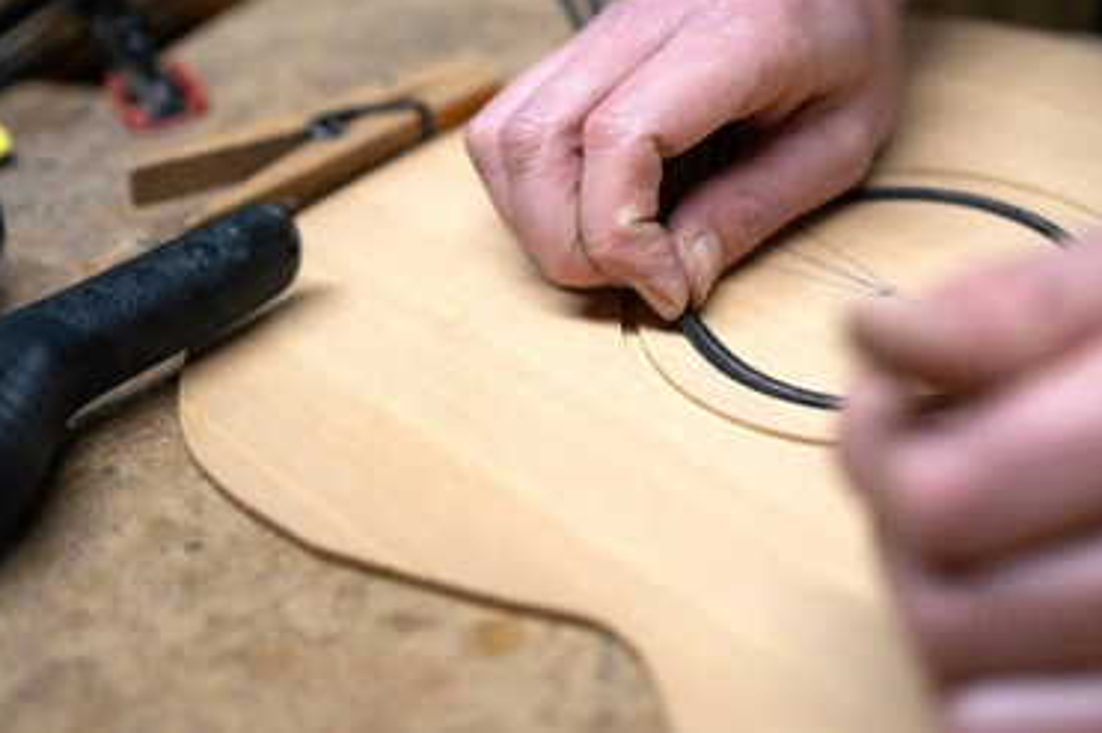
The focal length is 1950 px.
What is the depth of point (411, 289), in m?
0.646
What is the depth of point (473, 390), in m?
0.596
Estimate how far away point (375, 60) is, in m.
0.845
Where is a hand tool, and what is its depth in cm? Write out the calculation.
Location: (319, 143)
Opposite edges: (138, 203), (494, 84)
Size in pixels = sqrt((494 - 138)**2 + (203 - 84)**2) = 375 px
Real size ~ 14.1 cm
Distance = focal length * real size / size in pixels = 1950 * 14.1 / 375 = 73.3 cm
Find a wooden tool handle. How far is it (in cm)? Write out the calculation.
Location: (363, 140)
Opposite edges: (194, 224), (491, 72)
Size in pixels = sqrt((491 - 194)**2 + (224 - 72)**2) = 334 px
Real size ~ 12.3 cm
Distance = focal length * real size / size in pixels = 1950 * 12.3 / 334 = 71.8 cm
